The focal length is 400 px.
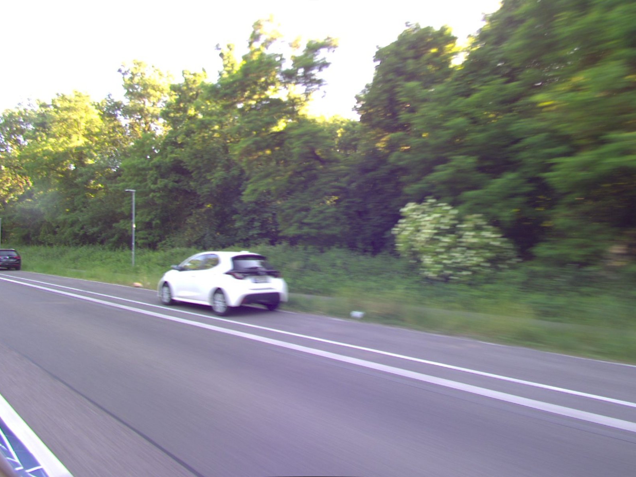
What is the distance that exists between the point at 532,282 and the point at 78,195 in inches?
1651

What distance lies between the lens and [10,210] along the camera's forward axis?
63.6 metres

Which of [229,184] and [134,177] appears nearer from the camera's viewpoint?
[229,184]

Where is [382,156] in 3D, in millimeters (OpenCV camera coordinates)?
(3172, -3892, 19454)

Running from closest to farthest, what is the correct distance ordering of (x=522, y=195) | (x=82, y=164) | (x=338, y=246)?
(x=522, y=195)
(x=338, y=246)
(x=82, y=164)

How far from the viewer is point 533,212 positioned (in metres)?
12.1

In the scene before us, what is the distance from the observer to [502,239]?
1151 cm

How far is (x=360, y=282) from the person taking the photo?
14.2m

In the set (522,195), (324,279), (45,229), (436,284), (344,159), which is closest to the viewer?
(522,195)

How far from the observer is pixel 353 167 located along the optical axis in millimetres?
17586

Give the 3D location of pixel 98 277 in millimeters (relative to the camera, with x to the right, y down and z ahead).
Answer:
(-11112, 1932, 20048)

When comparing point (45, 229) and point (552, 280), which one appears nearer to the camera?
point (552, 280)

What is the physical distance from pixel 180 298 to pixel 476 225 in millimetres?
8683

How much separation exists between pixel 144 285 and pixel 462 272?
12.1 meters

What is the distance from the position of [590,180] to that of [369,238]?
11632mm

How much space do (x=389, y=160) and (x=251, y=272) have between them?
10063mm

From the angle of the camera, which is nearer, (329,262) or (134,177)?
(329,262)

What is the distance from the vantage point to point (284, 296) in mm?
9816

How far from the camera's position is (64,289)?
1467 centimetres

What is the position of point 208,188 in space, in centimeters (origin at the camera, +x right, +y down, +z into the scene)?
(-746, -330, 2694)

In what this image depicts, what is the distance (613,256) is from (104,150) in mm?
40708

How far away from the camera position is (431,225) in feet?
40.9

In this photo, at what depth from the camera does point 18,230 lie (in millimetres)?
58145
